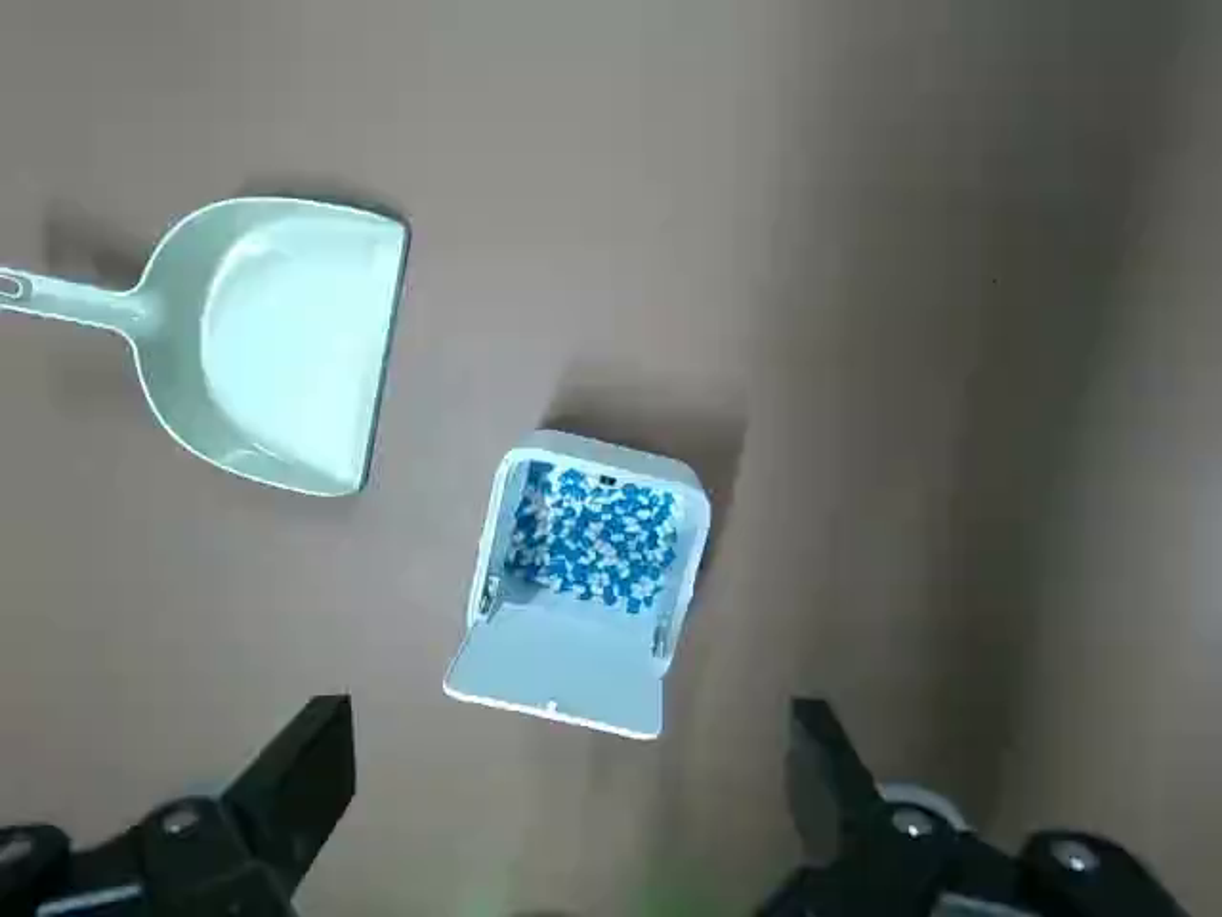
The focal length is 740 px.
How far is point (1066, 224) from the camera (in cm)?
57.9
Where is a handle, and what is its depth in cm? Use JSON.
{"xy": [31, 295], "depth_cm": 53.3}
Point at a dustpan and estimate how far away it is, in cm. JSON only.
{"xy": [256, 319], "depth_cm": 61.4}
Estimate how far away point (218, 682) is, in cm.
67.8
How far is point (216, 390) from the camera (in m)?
0.627
